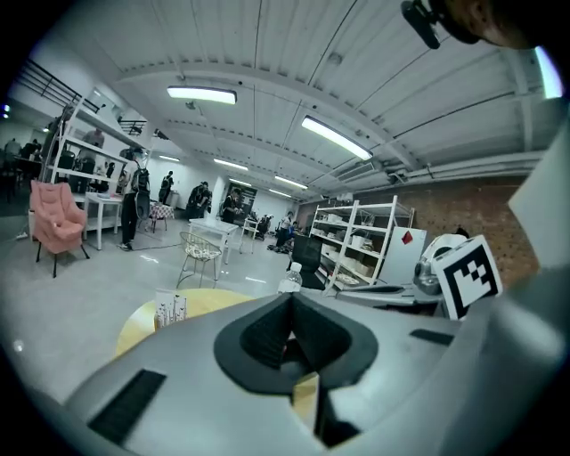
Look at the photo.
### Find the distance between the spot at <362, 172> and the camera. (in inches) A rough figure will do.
105

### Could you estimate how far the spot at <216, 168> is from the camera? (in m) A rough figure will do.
4.70

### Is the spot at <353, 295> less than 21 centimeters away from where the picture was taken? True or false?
true

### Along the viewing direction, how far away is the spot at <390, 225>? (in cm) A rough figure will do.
181

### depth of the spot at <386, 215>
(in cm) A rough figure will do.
258

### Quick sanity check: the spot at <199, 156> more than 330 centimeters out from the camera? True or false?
true

